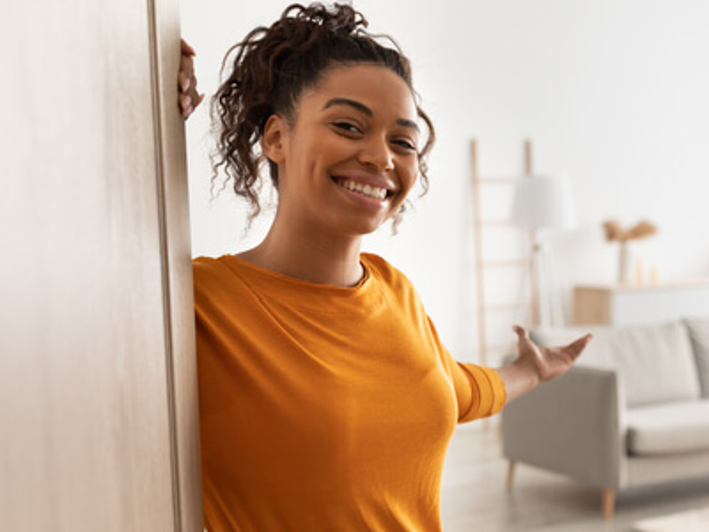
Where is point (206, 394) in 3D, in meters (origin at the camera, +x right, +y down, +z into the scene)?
(-0.16, 0.14, 1.10)

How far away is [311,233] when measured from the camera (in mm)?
1211

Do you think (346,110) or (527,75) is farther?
(527,75)

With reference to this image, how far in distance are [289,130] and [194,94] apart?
0.24 meters

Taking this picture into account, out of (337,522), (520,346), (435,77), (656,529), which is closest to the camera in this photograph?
(337,522)

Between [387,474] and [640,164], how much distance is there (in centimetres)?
578

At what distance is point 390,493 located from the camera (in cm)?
119

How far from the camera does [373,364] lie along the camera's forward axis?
119cm

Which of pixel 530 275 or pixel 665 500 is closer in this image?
pixel 665 500

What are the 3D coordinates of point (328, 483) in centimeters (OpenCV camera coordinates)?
(-3, 25, 114)

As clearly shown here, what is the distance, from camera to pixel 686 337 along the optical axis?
486cm

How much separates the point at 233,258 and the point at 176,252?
0.27 meters

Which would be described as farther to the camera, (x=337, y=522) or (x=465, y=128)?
(x=465, y=128)

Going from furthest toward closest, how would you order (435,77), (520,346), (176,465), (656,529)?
(435,77) > (656,529) > (520,346) > (176,465)

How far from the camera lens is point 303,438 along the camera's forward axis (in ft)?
3.64

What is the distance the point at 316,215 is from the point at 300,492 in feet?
1.08

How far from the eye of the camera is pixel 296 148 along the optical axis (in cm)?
121

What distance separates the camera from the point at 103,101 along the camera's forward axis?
76cm

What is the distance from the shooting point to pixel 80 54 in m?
0.72

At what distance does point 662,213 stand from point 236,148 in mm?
5836

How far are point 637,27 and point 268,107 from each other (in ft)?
18.9

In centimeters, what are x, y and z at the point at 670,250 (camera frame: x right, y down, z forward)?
(224, -11, 669)

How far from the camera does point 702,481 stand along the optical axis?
456cm
